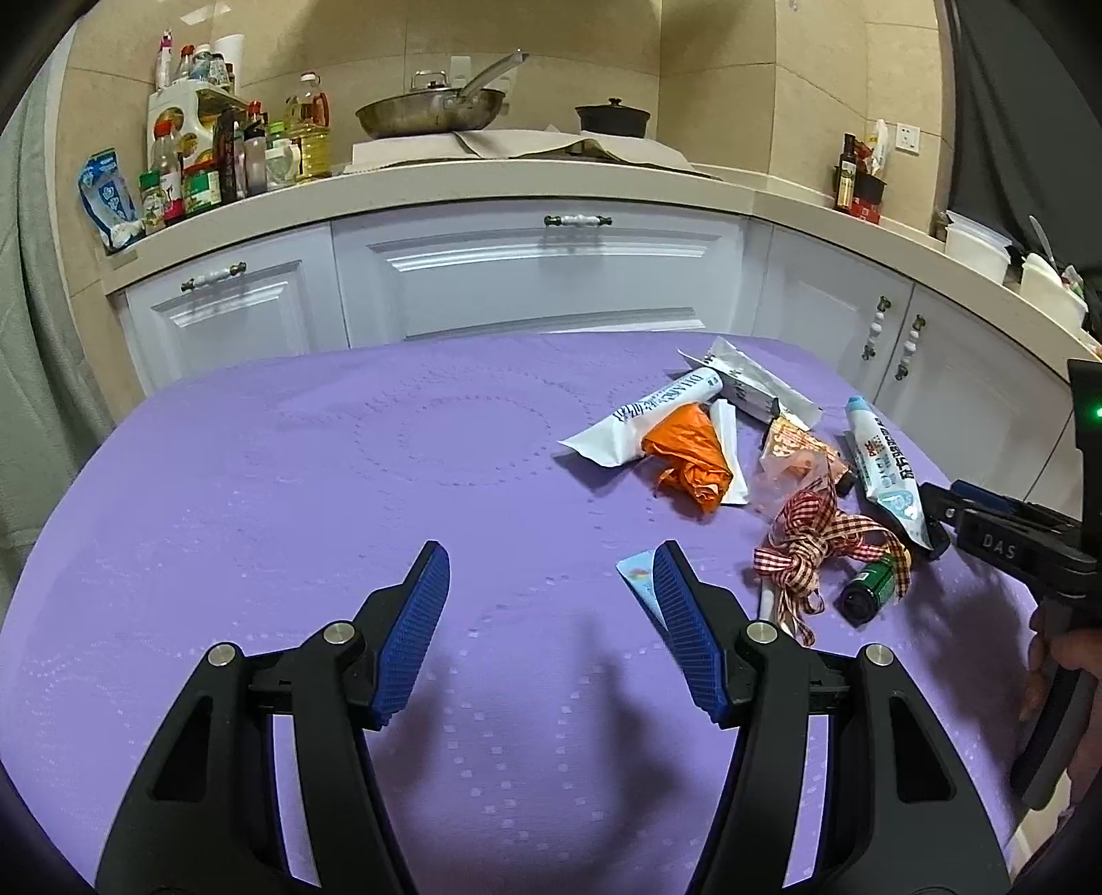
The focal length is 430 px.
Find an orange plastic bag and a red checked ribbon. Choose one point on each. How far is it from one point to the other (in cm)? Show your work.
Orange plastic bag: at (687, 439), depth ~ 22.2 cm
Red checked ribbon: at (809, 533), depth ~ 18.3 cm
Offset in the image plane ~ 7.4 cm
Depth offset = 22.2 - 18.3 = 3.9 cm
Straight-line distance = sqrt(offset in the image plane**2 + depth offset**2) = sqrt(7.4**2 + 3.9**2) = 8.4 cm
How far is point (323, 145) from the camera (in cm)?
63.7
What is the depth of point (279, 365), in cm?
36.1
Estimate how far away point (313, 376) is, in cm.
33.9
